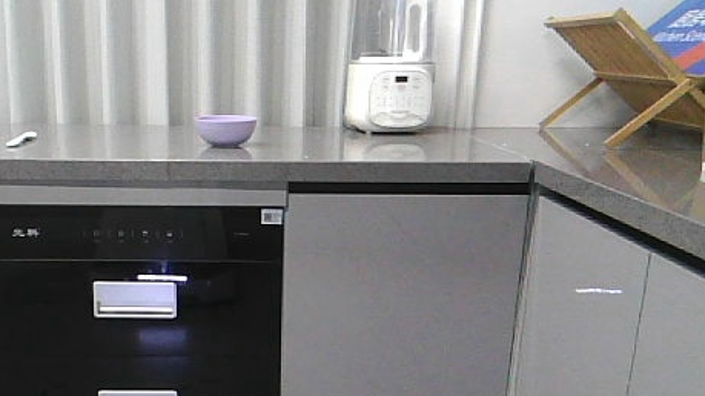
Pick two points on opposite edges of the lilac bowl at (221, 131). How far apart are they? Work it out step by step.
Real size ≈ 11.9 cm
Endpoints: (197, 131), (252, 131)
Size in pixels = 252 - 197 = 55 px
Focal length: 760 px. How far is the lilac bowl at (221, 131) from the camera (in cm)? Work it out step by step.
Depth = focal length × real size / size in pixels = 760 × 11.9 / 55 = 164.4 cm
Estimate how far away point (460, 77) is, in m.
1.959
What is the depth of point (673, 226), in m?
0.967
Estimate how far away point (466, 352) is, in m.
1.516
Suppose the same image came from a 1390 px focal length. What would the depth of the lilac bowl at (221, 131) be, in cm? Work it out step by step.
Depth = focal length × real size / size in pixels = 1390 × 11.9 / 55 = 300.7 cm
